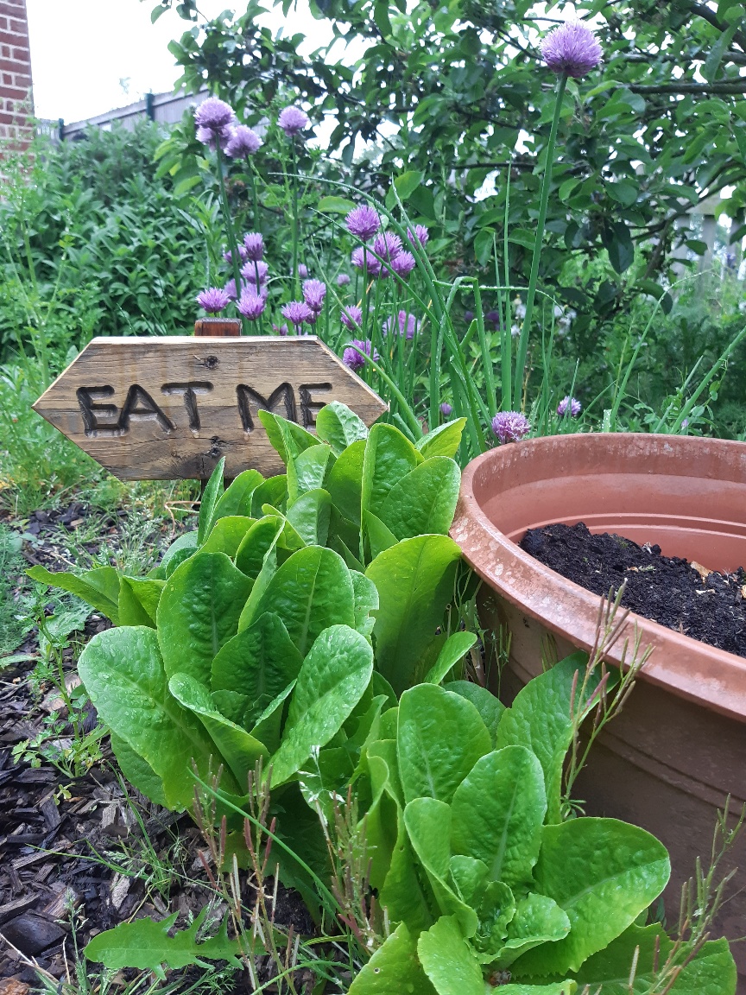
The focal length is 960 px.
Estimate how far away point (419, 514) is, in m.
0.651
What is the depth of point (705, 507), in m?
0.759
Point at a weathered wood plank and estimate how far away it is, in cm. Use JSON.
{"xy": [195, 401], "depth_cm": 81.5}
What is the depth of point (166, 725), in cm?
57.2
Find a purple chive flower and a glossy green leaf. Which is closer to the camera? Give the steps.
Purple chive flower: at (571, 50), depth: about 72.5 cm
Glossy green leaf: at (145, 709), depth: about 56.8 cm
Depths: 56.8 < 72.5
Closer to the camera: glossy green leaf
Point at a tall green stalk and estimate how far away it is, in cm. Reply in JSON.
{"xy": [537, 249], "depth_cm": 76.8}
